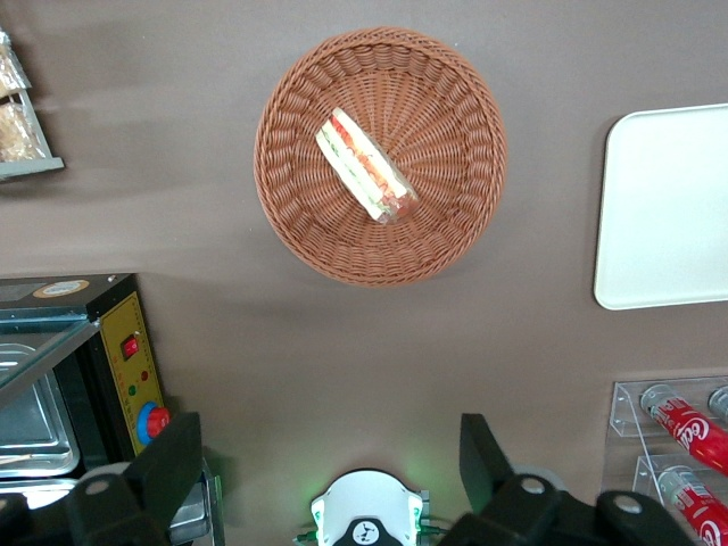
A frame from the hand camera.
Claim one says the basket near x=307, y=228 is the smaller object; claim two says the sandwich is the smaller object. Which is wrong, claim one or claim two? Format: JSON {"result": "claim one"}
Two boxes are each made to snugly fit one item, the basket near x=307, y=228 or the sandwich. Which box is made for the basket near x=307, y=228, the smaller box or the bigger box? Format: JSON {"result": "the bigger box"}
